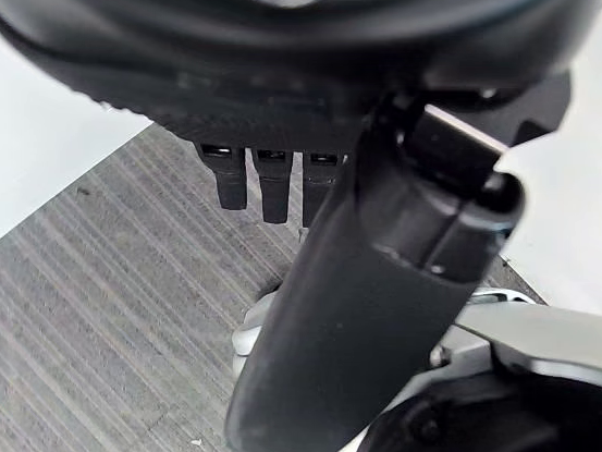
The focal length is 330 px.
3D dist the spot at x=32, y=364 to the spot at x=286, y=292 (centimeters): 75
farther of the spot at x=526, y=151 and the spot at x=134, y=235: spot at x=134, y=235
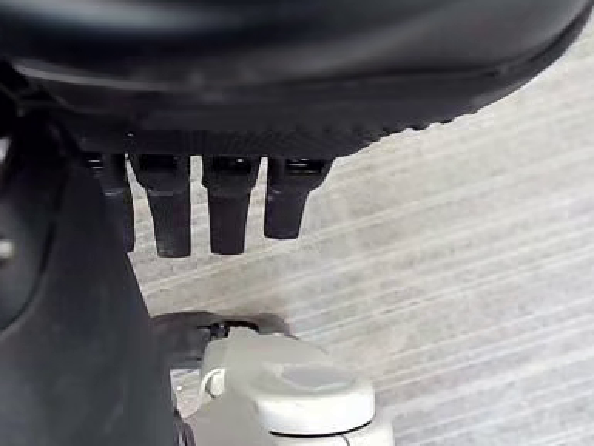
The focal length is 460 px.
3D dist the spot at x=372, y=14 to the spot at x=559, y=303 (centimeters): 68
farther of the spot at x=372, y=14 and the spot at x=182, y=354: spot at x=182, y=354
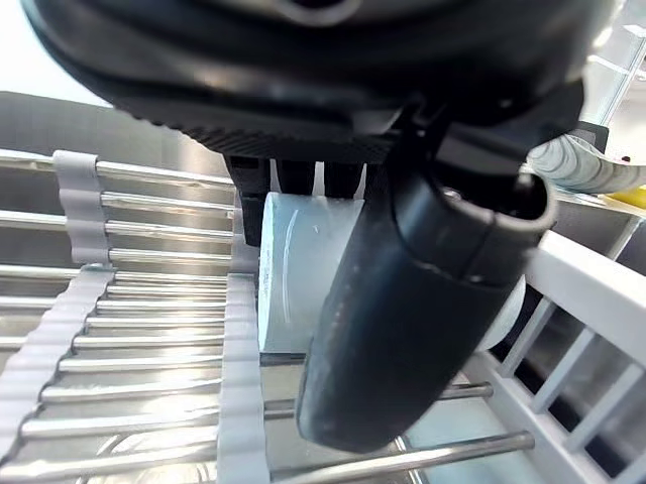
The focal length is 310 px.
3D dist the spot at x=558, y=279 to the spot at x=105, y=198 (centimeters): 21
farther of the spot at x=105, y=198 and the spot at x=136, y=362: spot at x=105, y=198
